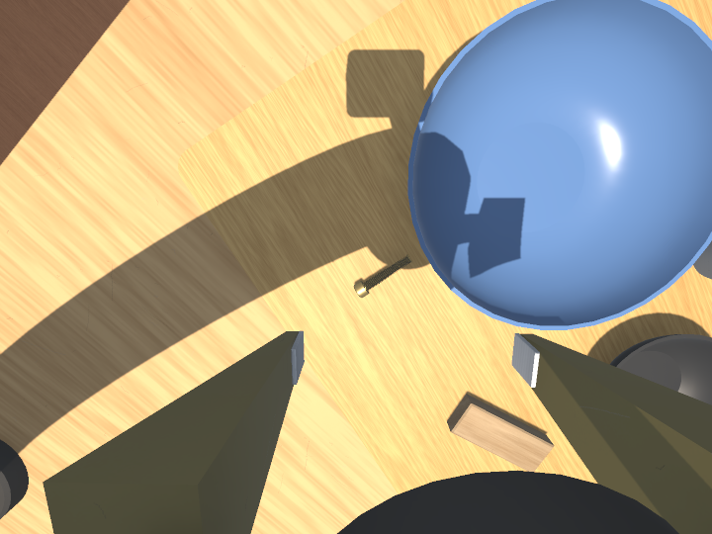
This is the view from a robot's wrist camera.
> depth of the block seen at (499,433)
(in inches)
Estimated at 11.6 inches.
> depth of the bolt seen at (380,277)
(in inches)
Estimated at 10.8 inches.
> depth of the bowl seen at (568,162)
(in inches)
Estimated at 10.2 inches.
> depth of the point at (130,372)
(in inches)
Estimated at 12.1 inches.
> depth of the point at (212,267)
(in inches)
Estimated at 11.2 inches.
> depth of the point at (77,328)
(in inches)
Estimated at 11.7 inches.
